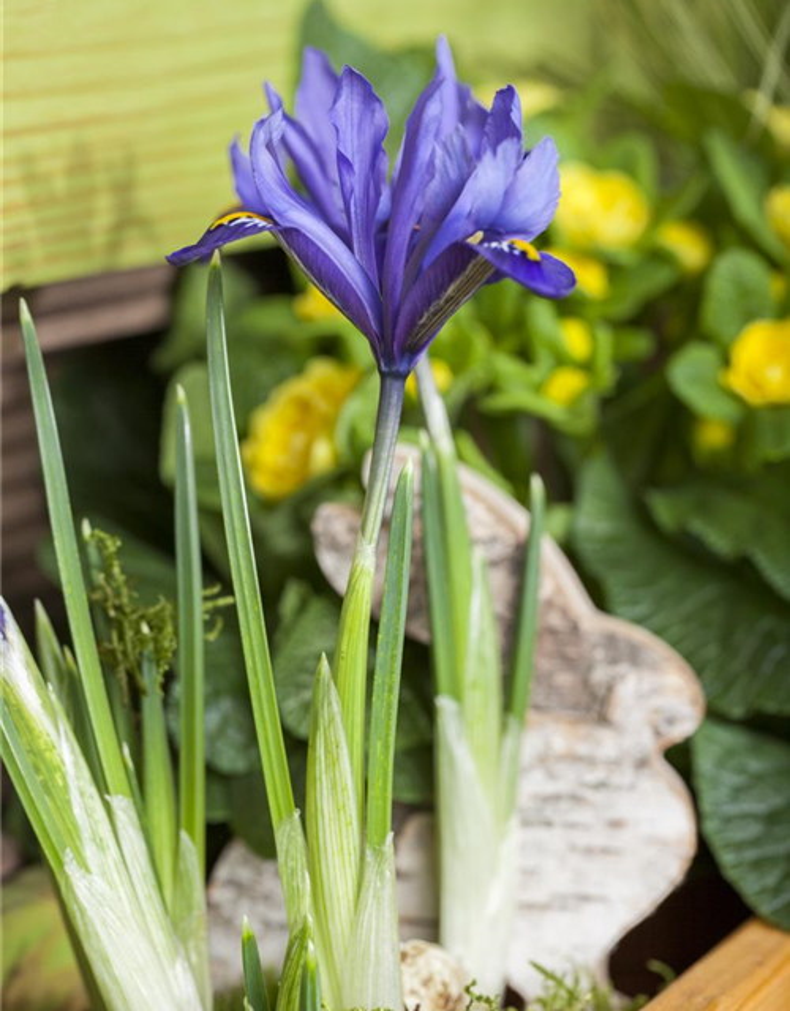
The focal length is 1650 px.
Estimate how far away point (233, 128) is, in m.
0.361
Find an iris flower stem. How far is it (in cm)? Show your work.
Location: (362, 580)
Edge pixels: (359, 811), (387, 378)
Span in pixels = sqrt((387 - 359)^2 + (811 - 378)^2) = 434 px
Actual span: about 7.0 cm
Distance = focal length * actual span / span in pixels = 1650 * 7.0 / 434 = 26.6 cm
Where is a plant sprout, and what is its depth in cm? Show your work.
Location: (474, 710)
Edge pixels: (427, 364), (489, 989)
Span in pixels = sqrt((489 - 427)^2 + (989 - 364)^2) = 628 px
Actual span: about 11.9 cm
Distance = focal length * actual span / span in pixels = 1650 * 11.9 / 628 = 31.3 cm
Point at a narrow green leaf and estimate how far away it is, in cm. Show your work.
Location: (245, 563)
Edge pixels: (217, 255), (278, 823)
Span in pixels = sqrt((278 - 217)^2 + (823 - 255)^2) = 571 px
Actual span: about 9.3 cm
Distance = focal length * actual span / span in pixels = 1650 * 9.3 / 571 = 26.9 cm
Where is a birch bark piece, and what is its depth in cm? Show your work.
Location: (564, 765)
Edge pixels: (512, 499), (564, 969)
Span in pixels = sqrt((564 - 512)^2 + (969 - 499)^2) = 473 px
Actual span: about 9.5 cm
Distance = focal length * actual span / span in pixels = 1650 * 9.5 / 473 = 33.1 cm
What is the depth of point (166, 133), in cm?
34.7
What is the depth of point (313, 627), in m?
0.329
